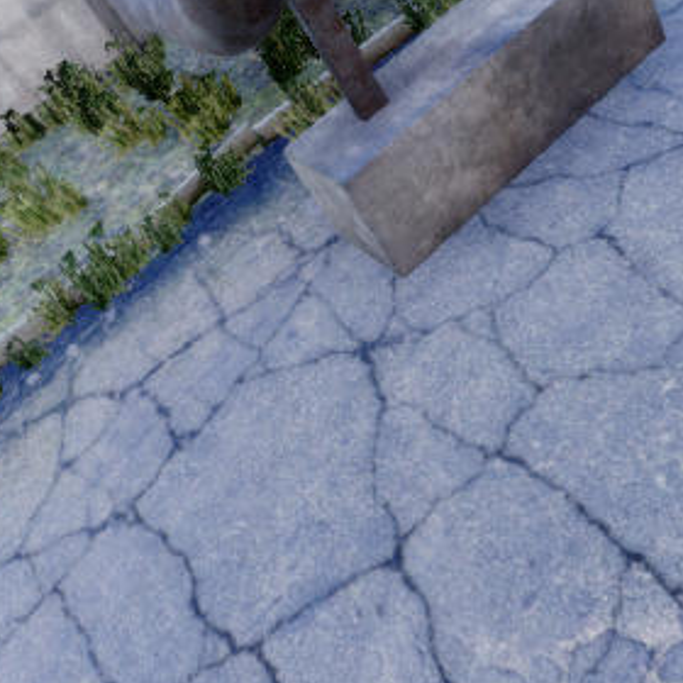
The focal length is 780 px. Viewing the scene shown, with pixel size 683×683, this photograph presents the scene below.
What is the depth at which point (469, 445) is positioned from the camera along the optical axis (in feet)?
9.16

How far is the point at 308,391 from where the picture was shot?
11.0 feet

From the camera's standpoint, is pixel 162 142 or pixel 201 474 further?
pixel 162 142

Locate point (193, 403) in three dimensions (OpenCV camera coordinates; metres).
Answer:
(-0.68, 0.25, 3.66)

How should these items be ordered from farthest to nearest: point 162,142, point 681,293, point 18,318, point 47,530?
point 162,142 > point 18,318 > point 47,530 > point 681,293

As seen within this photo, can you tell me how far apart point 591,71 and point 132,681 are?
10.0 ft

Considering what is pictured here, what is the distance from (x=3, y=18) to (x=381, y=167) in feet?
18.9

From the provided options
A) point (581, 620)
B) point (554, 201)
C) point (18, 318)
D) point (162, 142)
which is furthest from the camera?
point (162, 142)

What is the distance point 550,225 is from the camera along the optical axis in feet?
10.7

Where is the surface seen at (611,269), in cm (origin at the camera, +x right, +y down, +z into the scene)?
(100, -29, 295)

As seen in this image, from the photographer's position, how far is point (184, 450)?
349cm

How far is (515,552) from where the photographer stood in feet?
8.16

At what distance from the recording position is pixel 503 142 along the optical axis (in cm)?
340

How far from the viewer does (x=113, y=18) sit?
7474 millimetres

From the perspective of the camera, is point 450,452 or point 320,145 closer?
point 450,452

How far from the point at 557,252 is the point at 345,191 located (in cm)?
88

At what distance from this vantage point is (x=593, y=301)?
2900mm

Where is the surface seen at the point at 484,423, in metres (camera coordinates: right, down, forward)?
(0.49, 0.25, 2.82)

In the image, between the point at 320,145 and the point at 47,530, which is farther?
the point at 47,530

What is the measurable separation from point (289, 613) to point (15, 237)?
4.41m

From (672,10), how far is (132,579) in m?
3.59

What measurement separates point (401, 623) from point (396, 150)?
1.71 meters

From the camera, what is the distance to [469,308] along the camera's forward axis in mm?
3180
